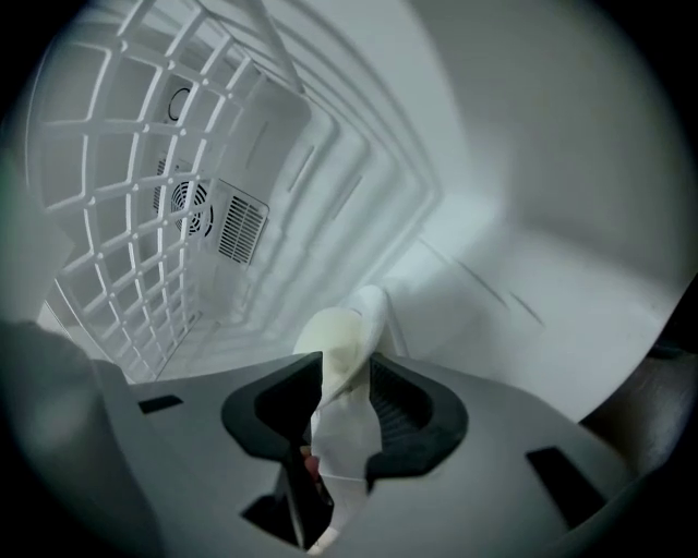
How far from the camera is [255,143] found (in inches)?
5.49

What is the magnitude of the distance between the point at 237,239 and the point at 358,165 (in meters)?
0.183

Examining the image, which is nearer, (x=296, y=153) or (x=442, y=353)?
(x=442, y=353)

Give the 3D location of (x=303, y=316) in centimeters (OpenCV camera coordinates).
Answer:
(-7.4, 6.9, 27.0)

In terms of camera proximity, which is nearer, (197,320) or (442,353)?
(442,353)

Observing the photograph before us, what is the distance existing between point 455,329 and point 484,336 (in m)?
0.018

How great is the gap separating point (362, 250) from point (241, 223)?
0.163 m

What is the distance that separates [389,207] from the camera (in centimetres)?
18.1

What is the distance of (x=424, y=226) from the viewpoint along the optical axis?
0.152 meters

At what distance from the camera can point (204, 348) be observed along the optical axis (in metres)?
0.210

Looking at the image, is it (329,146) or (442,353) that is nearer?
(442,353)

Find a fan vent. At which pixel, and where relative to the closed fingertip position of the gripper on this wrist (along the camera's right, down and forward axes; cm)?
(235,230), offset (-14.5, -11.5, 8.8)

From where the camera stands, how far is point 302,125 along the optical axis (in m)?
0.134

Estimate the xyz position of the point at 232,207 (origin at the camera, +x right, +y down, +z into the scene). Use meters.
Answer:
(-0.147, -0.088, 0.178)

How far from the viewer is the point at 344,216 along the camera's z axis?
0.188 m

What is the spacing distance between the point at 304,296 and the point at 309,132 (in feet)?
0.708

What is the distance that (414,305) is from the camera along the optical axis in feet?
0.389

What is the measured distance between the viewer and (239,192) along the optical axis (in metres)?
0.169
